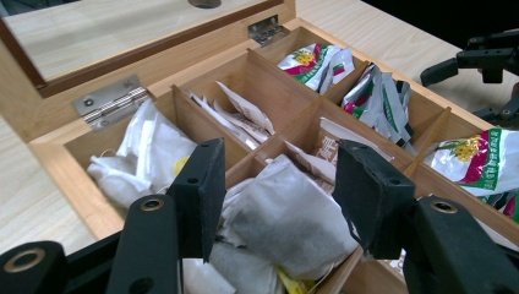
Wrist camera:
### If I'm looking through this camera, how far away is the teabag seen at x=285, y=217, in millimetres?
Close to 112 mm.

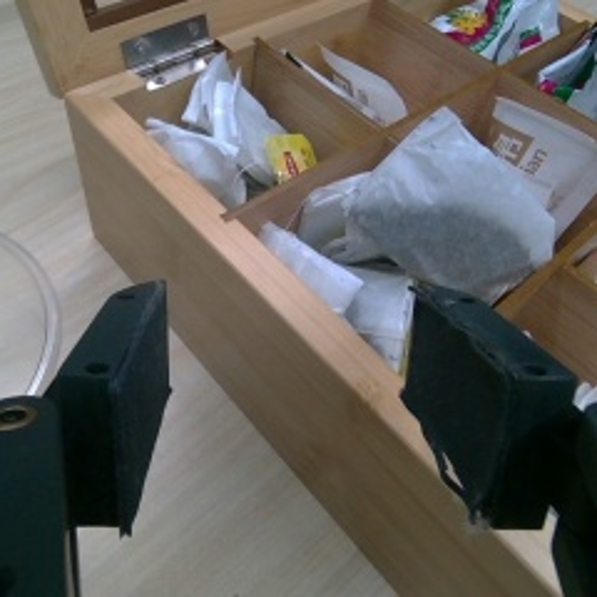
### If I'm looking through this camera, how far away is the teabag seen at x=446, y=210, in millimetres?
Close to 152 mm.

